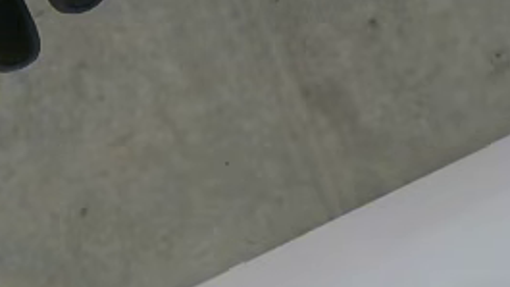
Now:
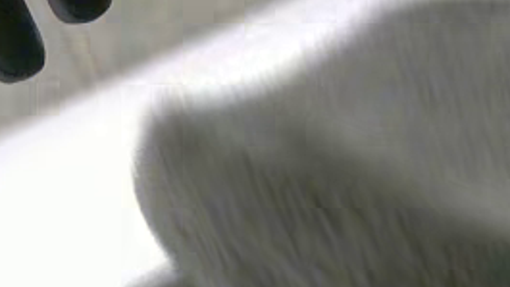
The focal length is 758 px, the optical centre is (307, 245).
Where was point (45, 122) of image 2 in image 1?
[295, 248]
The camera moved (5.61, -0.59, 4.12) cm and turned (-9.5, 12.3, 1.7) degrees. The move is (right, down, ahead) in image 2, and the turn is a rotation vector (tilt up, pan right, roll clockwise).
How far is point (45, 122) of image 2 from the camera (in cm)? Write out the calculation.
Match in image 1: (295, 248)
Lens distortion: small
Corrected for the turn = (295, 248) rotated by (9.5, -12.3, -1.7) degrees = (126, 122)
Disparity in x = 126 - 45 = 81 px
Pixels from centre = 126 - 307 = -181 px
Depth = (focal length · move right - pixels from centre · move ahead) / disparity = (758 · 5.61 - (-181) · 4.12) / 81 = (4252.38 - (-745.72)) / 81 = 4998.1 / 81 = 61.7 cm
